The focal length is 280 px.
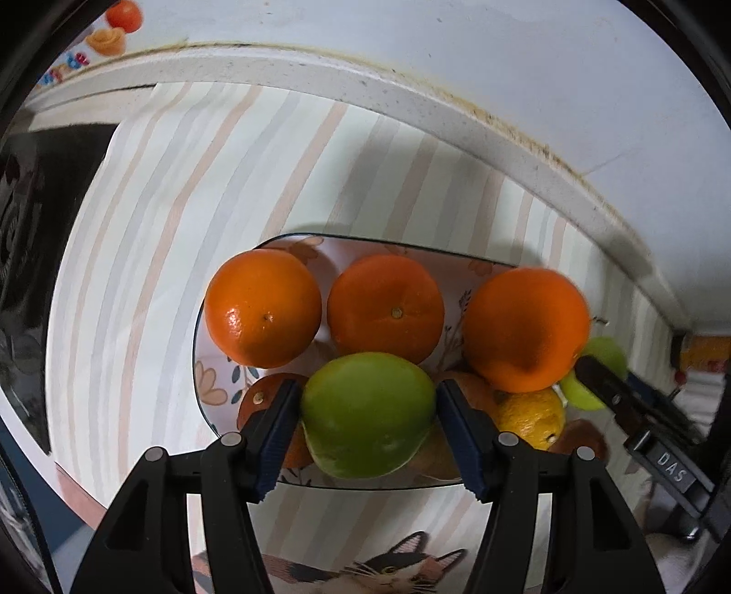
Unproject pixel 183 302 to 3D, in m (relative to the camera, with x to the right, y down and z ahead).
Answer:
(-0.132, -0.006, 0.171)

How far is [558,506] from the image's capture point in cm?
4.9

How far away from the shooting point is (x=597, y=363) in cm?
12.8

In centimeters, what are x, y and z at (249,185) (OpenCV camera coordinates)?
(-8.6, -9.1, 17.8)

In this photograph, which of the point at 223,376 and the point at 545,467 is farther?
the point at 223,376

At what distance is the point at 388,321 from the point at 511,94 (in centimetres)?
17.7

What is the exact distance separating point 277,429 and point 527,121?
0.789 ft

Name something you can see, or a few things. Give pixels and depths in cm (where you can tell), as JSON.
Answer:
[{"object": "lemon", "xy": [530, 418], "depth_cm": 14.4}, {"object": "green apple", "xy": [368, 414], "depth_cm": 9.0}, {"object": "floral bowl", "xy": [206, 379], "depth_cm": 14.8}, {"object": "black stove", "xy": [28, 238]}, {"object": "striped mat", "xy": [160, 206], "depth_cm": 16.7}]

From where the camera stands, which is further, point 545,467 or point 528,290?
point 528,290

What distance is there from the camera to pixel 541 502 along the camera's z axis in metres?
0.213

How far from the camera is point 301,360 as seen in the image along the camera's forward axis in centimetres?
17.4

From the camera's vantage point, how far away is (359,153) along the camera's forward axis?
189 millimetres

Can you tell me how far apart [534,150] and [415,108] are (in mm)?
99

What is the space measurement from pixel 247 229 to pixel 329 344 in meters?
0.098

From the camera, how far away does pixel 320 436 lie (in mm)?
93

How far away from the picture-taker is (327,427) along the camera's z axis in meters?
0.091

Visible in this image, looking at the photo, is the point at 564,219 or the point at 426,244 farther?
the point at 564,219

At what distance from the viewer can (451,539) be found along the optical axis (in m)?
0.197
